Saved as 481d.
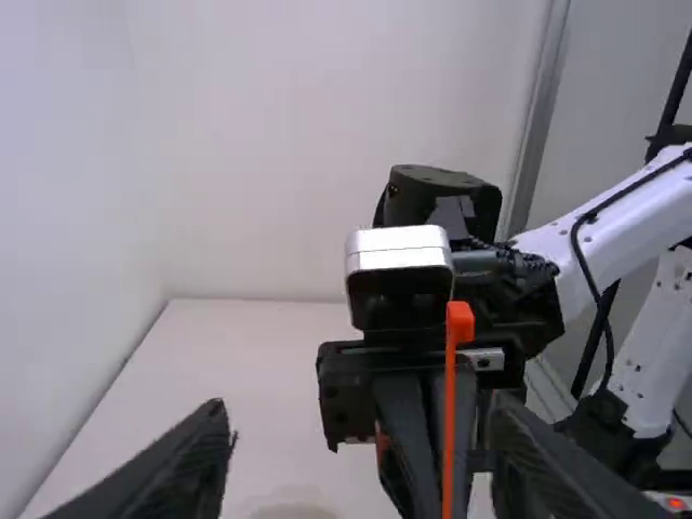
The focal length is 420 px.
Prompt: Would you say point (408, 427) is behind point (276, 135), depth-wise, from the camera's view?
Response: no

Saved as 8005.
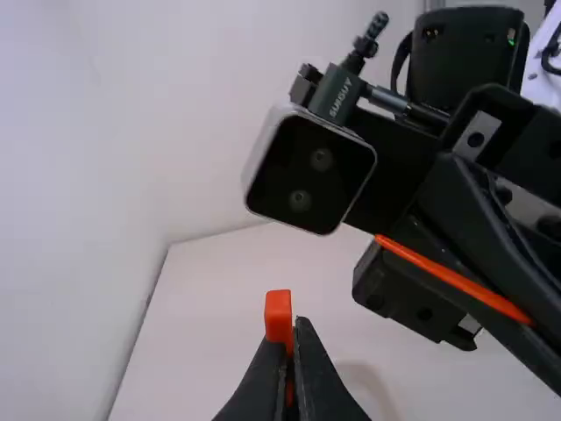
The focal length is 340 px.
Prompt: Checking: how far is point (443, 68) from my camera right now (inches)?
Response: roughly 7 in

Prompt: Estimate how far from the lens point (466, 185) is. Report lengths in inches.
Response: roughly 4 in

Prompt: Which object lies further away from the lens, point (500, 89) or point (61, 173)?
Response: point (61, 173)

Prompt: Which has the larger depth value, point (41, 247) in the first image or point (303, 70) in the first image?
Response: point (303, 70) in the first image

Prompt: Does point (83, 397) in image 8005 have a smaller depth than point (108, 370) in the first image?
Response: yes

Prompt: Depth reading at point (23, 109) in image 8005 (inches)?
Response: roughly 21 in

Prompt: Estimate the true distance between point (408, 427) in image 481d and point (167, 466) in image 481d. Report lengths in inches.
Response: roughly 5 in

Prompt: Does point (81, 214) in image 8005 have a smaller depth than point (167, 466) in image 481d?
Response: no

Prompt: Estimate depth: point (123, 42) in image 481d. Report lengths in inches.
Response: roughly 31 in

